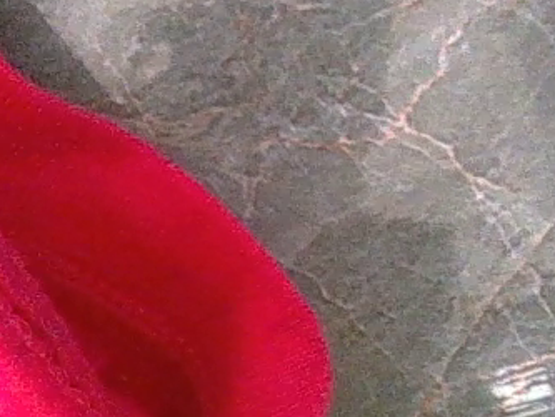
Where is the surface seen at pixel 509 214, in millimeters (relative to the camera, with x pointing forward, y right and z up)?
(88, 30, -1)

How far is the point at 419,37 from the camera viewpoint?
84 millimetres

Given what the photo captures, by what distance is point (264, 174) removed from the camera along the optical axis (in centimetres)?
8.7

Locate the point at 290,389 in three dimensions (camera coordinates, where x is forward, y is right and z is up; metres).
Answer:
(0.084, 0.002, -0.024)

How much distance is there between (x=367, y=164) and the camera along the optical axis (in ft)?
0.28

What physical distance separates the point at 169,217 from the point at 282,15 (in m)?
0.03

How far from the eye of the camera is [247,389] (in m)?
0.08

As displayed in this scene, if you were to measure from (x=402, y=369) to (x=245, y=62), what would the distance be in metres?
0.05

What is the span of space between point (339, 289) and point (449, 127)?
2.6 cm

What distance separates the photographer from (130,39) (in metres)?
0.08

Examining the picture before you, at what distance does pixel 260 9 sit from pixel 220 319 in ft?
0.13

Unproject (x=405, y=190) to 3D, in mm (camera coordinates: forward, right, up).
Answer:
(88, 17, 2)

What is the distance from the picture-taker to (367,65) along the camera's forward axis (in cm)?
8.5

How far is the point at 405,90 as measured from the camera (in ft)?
0.28

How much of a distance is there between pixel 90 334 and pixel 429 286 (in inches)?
1.85

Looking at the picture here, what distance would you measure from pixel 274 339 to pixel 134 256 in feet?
0.07

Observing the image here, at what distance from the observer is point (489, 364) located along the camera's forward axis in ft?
0.30

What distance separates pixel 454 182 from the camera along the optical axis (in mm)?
88
